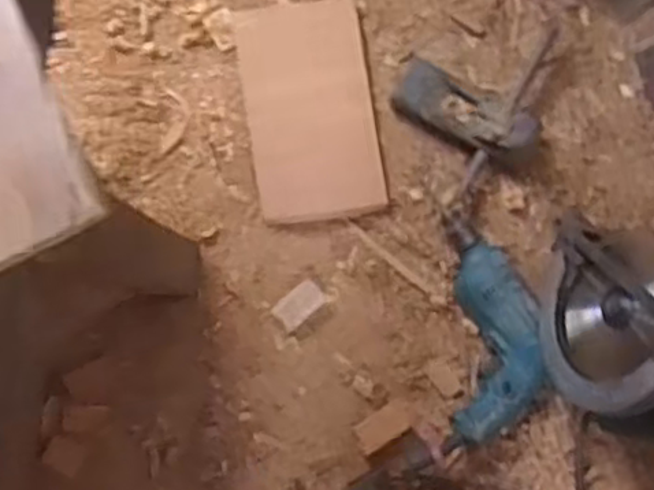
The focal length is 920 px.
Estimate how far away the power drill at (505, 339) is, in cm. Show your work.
Opposite edges: (456, 211), (454, 449)
Actual size ≈ 27.7 cm
Apparent size = √((456 - 454)² + (449 - 211)²) = 238 px
Distance = focal length × actual size / apparent size = 920 × 27.7 / 238 = 107.1 cm
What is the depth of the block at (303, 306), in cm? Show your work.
Opposite edges: (279, 322), (319, 287)
Actual size ≈ 6.3 cm
Apparent size = √((319 - 279)² + (322 - 287)²) = 53 px
Distance = focal length × actual size / apparent size = 920 × 6.3 / 53 = 109.4 cm
